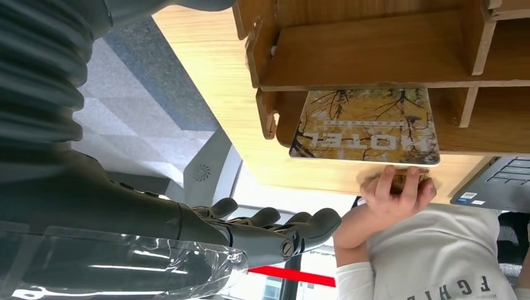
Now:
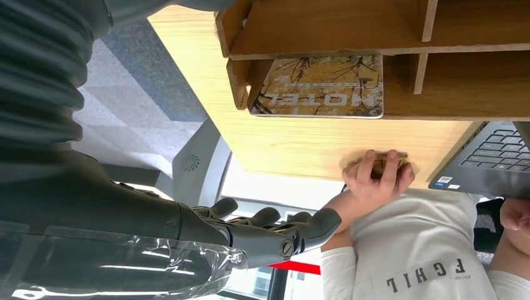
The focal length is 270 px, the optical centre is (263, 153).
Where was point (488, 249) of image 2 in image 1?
[513, 260]
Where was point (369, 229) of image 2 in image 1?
[386, 243]
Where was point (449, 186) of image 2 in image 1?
[472, 202]
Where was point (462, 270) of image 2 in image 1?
[487, 289]
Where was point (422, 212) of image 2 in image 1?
[441, 226]
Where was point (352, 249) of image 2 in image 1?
[369, 264]
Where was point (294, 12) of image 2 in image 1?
[325, 40]
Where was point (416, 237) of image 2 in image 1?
[437, 252]
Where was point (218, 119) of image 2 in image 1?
[233, 134]
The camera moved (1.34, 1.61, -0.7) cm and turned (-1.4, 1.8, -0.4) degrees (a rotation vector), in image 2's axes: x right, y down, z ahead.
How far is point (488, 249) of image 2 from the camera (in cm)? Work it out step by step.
In image 1: (513, 260)
Lens distortion: small
With the camera's turn undone = (513, 260) rotated by (1.4, -1.8, 0.4) degrees = (495, 251)
Shift in x = 495 - 488 = 7 px, too small to triangulate
Estimated depth ~ 95.4 cm
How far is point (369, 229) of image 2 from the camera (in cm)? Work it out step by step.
In image 1: (386, 243)
Lens distortion: small
With the camera's turn undone = (386, 243) rotated by (1.4, -1.8, 0.4) degrees = (374, 235)
Shift in y = 235 - 229 = 6 px, too small to triangulate
Estimated depth ~ 75.5 cm
